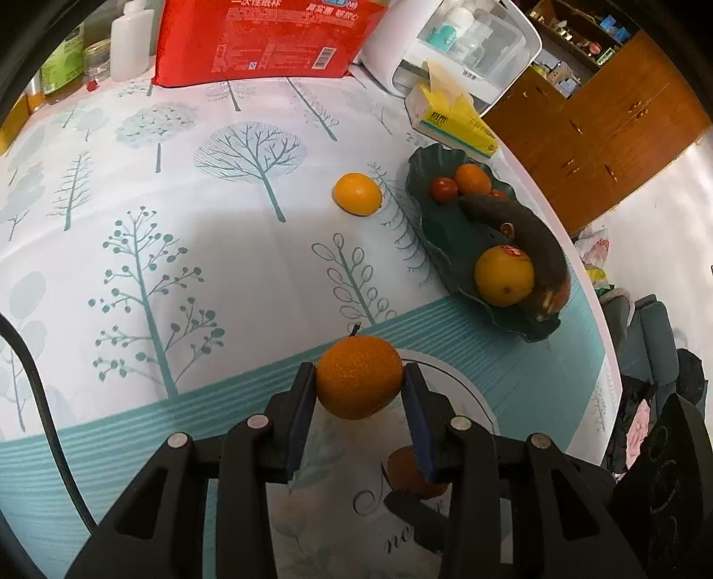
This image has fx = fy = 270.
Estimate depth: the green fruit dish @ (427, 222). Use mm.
207 millimeters
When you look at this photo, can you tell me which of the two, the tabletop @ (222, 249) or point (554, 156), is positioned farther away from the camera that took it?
point (554, 156)
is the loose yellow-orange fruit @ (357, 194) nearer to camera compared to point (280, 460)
no
